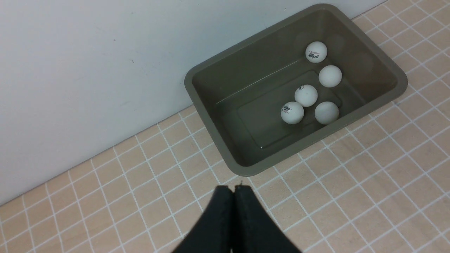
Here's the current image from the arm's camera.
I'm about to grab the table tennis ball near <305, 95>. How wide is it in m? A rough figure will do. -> ~0.04 m
